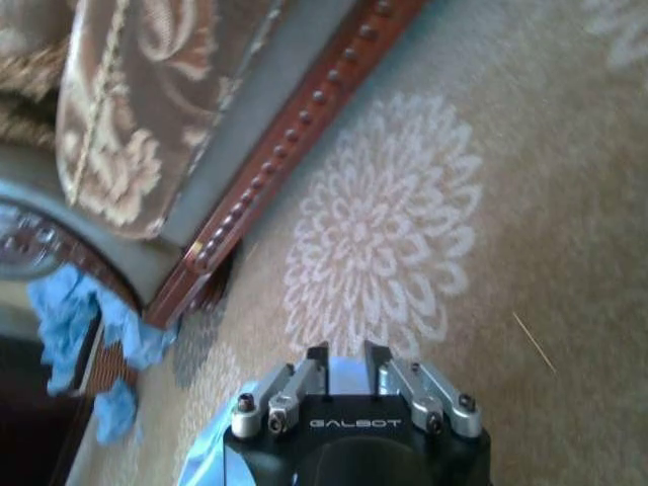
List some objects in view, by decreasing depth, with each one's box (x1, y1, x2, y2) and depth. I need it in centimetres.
blue plastic bag: [27, 266, 98, 395], 123.6 cm
blue plastic bag: [97, 289, 178, 370], 107.9 cm
upholstered sofa: [0, 0, 423, 327], 52.8 cm
brown floral cushion: [57, 0, 284, 238], 48.2 cm

